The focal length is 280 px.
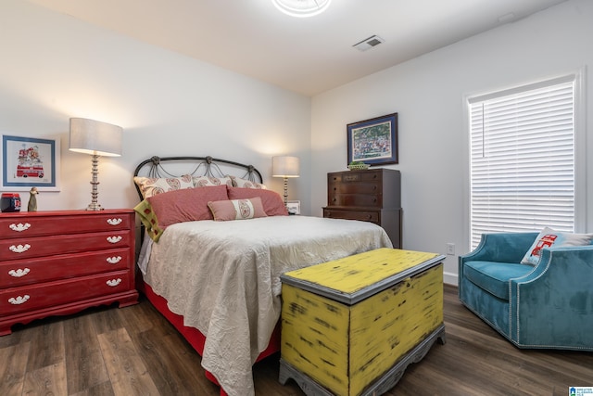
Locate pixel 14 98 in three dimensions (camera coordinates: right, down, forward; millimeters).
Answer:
(-2365, -831, 2311)

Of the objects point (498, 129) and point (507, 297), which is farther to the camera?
point (498, 129)

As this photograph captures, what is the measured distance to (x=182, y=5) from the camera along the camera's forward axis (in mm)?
2373

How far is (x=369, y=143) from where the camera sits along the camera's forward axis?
374cm

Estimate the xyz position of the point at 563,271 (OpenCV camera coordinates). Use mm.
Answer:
(1615, 442, 1665)

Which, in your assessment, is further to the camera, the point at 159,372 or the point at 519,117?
the point at 519,117

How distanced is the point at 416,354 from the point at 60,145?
3256mm

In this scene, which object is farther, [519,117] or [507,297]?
[519,117]

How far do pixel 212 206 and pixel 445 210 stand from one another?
247cm

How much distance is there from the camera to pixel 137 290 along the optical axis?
8.83 feet

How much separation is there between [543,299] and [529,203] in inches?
47.3

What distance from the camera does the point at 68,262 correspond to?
84.0 inches

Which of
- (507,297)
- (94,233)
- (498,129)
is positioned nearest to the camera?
(507,297)

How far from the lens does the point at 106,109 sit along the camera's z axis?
2.74 m

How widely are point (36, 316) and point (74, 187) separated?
112 centimetres

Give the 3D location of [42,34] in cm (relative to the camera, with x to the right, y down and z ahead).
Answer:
(-223, -143, 242)

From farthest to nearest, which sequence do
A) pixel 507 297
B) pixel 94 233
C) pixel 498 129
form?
pixel 498 129 → pixel 94 233 → pixel 507 297

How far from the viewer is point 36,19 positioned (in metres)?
2.39

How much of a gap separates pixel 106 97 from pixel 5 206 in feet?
4.23

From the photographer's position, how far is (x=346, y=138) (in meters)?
4.05

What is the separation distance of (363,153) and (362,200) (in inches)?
33.0

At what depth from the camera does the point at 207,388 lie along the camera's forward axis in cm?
137

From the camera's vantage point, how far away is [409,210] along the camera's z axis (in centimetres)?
336
